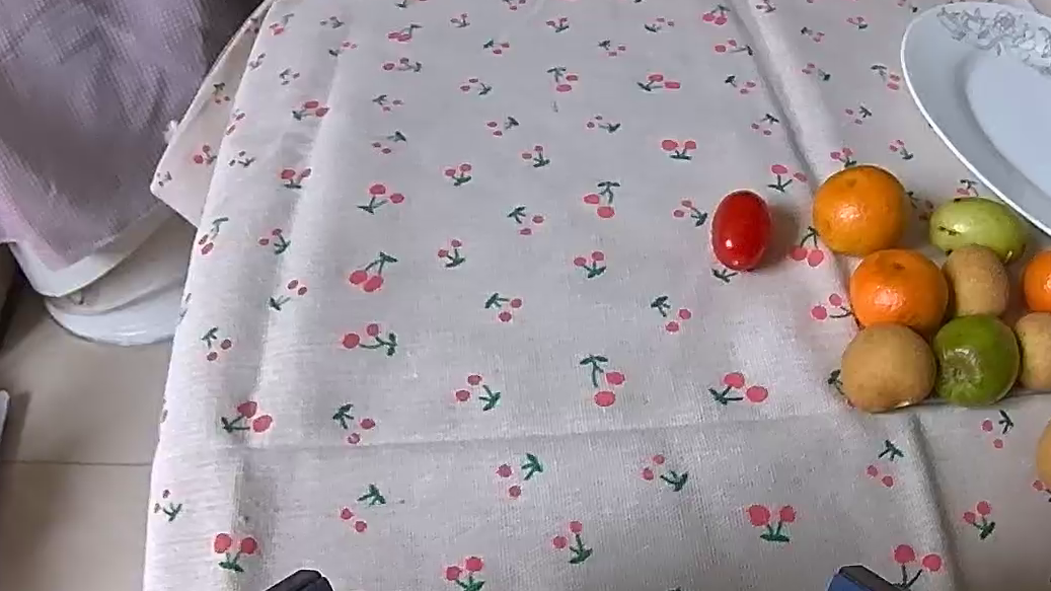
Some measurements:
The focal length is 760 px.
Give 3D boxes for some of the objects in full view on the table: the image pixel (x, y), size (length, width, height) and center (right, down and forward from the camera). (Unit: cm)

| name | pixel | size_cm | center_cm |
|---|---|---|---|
| green fruit | [978, 356] | [2.9, 2.3, 2.5] | [13.8, 2.0, 20.7] |
| brown round fruit | [885, 367] | [2.7, 2.1, 2.1] | [10.9, 2.2, 21.0] |
| orange tangerine | [905, 287] | [3.2, 2.4, 2.2] | [12.0, 0.0, 22.6] |
| brown round fruit | [979, 281] | [2.3, 2.1, 2.1] | [15.2, -0.5, 22.8] |
| orange tangerine | [858, 210] | [3.3, 2.5, 2.6] | [11.5, -2.8, 24.6] |

